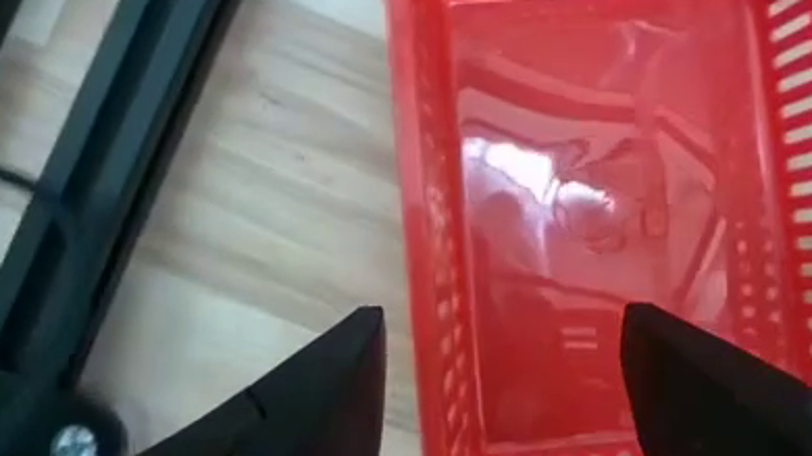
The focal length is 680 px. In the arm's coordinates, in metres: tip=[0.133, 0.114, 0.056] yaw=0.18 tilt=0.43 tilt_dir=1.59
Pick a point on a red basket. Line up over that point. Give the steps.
Red basket: at (692, 132)
Spot straight below the gripper: (463, 313)
Gap right in the picture ≈ 0.065 m
Gap up in the picture ≈ 0.049 m
Picture right, in the arm's axes = (cos(yaw), sin(yaw)) = (cos(0.18), sin(0.18)) = (0.984, 0.179)
Picture up, in the arm's axes = (-sin(yaw), cos(yaw)) = (-0.179, 0.984)
Move = gap right × picture right + gap up × picture up = 0.065 × (0.984, 0.179) + 0.049 × (-0.179, 0.984) = (0.055, 0.060) m
Goal = tip + move = (0.133, 0.114) + (0.055, 0.060) = (0.188, 0.174) m
Length of the move = √(0.055² + 0.060²) = 0.081 m
Lined up already (within 0.02 m)? 0.081 ≥ 0.02, so no
